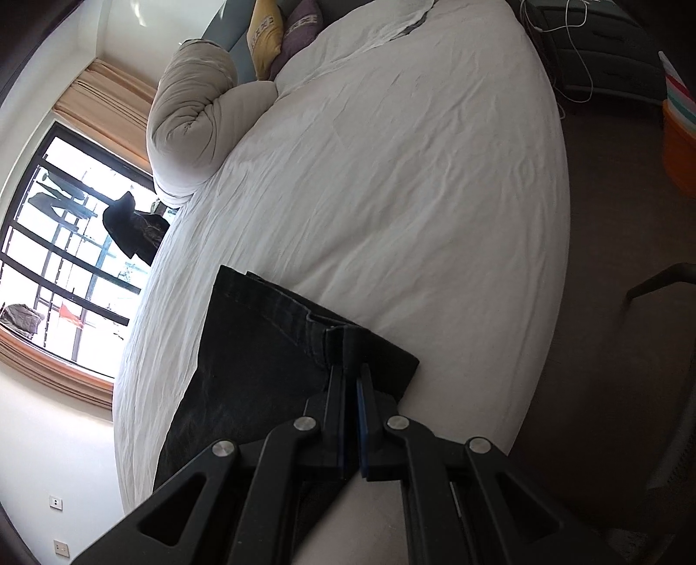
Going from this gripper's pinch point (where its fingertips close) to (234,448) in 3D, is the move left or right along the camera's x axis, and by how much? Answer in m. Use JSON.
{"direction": "left", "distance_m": 0.034}

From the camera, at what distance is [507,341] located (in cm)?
9.7

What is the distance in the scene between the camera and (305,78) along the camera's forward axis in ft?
2.077

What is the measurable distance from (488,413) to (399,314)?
0.065m

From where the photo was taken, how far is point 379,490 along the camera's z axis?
0.099 meters

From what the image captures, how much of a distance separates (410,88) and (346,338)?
0.898 ft

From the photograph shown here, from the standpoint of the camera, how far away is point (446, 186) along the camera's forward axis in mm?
142

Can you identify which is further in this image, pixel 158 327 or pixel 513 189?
pixel 158 327

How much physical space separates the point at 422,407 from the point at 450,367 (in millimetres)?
21

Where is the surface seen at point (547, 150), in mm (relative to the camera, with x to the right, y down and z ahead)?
(128, -97, 115)

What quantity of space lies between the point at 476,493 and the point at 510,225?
0.392ft

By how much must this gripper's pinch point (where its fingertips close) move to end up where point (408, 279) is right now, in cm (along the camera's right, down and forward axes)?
(3.0, -4.8, 0.7)

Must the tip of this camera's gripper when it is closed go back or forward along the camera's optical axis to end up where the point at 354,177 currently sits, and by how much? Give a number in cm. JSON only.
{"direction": "forward", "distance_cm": 7.2}

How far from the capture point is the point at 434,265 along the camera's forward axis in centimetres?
13.0

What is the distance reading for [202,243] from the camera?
0.454 metres

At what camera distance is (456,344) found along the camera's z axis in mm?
110

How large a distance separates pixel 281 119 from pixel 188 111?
41.7 centimetres

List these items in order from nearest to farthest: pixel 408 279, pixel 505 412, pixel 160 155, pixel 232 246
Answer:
1. pixel 505 412
2. pixel 408 279
3. pixel 232 246
4. pixel 160 155

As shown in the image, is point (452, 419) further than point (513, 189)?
No

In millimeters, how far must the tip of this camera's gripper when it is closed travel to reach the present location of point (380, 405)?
44

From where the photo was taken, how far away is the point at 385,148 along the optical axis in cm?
19.3

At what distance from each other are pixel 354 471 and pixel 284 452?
0.063 metres

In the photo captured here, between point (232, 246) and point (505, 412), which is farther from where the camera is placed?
point (232, 246)

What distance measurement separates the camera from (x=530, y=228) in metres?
0.108

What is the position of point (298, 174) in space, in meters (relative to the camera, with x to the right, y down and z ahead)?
(-0.057, -0.144, 0.277)

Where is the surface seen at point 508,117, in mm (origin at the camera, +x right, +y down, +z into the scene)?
(118, -136, 135)

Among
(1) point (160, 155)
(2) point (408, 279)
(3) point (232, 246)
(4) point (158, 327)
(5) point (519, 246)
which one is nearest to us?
(5) point (519, 246)
